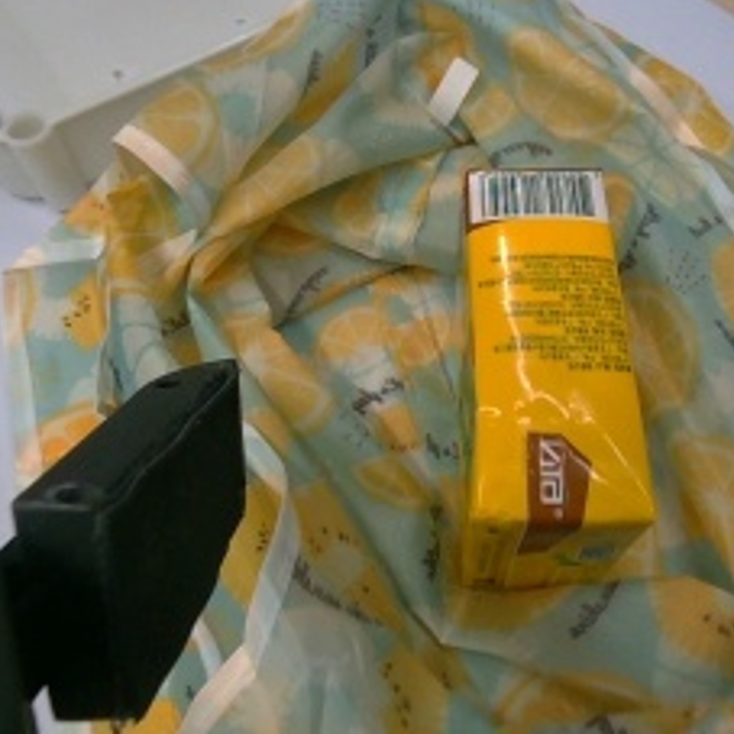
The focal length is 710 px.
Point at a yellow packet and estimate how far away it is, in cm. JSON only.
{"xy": [561, 496], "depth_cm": 15.4}
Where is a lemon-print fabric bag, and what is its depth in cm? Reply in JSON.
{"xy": [231, 269], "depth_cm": 23.0}
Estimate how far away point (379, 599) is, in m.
0.172
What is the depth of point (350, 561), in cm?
17.1
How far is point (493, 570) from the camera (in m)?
0.186
